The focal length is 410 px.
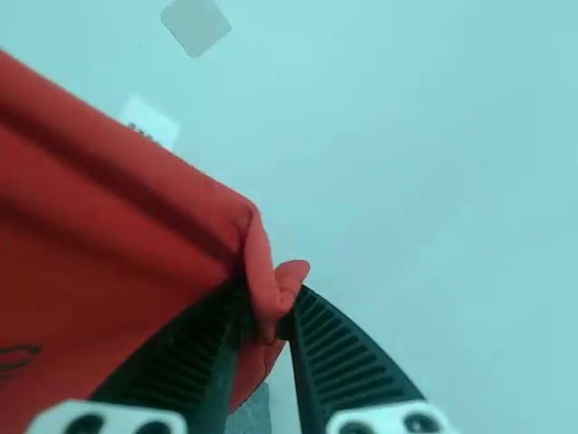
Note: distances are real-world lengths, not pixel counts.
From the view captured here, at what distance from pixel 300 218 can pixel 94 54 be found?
323mm

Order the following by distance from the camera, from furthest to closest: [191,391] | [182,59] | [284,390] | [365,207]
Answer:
[284,390], [365,207], [182,59], [191,391]

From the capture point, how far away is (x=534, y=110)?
559 millimetres

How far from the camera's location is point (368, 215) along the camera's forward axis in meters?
0.58

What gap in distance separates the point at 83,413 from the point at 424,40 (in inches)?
22.57

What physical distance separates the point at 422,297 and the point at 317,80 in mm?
343

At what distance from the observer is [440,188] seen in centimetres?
57.4

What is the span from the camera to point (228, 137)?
540 millimetres

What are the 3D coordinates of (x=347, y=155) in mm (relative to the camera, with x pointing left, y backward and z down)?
(-68, -559, -86)

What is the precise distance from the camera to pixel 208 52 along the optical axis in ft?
1.67

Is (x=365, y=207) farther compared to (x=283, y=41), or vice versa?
(x=365, y=207)

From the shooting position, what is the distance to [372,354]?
0.10m

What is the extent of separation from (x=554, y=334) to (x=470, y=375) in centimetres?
13.4

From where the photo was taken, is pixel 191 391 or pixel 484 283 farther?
pixel 484 283

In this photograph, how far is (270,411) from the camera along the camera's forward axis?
2.083 feet

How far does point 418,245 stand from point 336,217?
12.7cm

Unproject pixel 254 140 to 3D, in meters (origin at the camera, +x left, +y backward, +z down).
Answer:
(0.058, -0.544, -0.103)

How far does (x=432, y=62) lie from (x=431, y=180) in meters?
0.16

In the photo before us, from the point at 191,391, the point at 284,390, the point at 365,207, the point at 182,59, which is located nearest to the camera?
the point at 191,391

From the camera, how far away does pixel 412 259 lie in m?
0.59

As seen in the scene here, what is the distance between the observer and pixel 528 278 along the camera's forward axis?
59.3cm

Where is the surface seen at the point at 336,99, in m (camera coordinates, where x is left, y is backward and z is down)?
(-0.051, -0.539, -0.157)

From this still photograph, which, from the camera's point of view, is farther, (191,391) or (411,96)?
(411,96)
